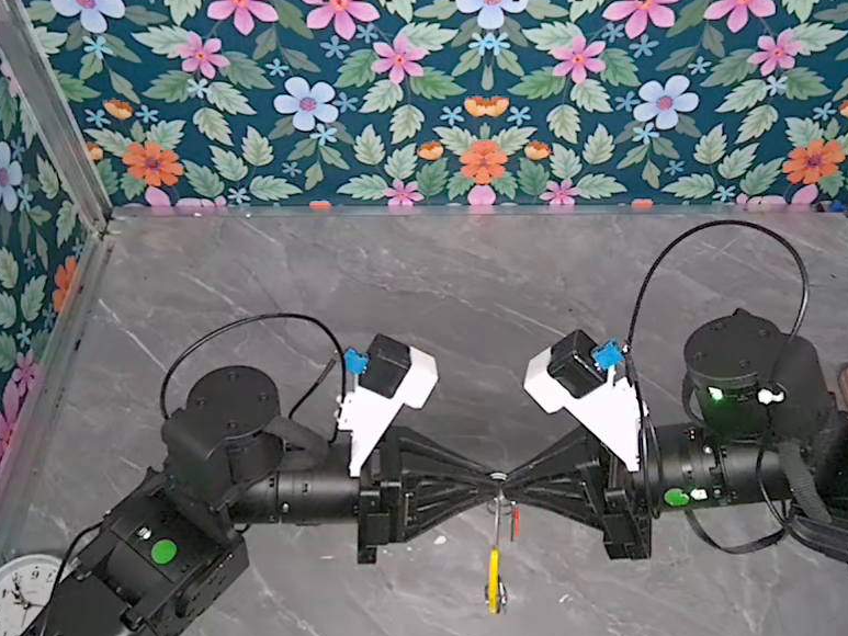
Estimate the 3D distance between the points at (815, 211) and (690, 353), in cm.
90.4
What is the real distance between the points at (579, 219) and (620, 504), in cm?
77.1
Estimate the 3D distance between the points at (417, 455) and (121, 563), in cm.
20.2
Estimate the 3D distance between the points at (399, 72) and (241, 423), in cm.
70.7
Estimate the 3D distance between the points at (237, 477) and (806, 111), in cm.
97.2
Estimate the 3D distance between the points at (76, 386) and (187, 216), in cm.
32.6
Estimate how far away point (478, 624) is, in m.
0.855
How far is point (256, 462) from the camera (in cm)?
51.6
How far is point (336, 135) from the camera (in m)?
1.164
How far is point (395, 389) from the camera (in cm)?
53.9
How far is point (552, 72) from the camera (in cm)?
109.0
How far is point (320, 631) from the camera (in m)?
0.850
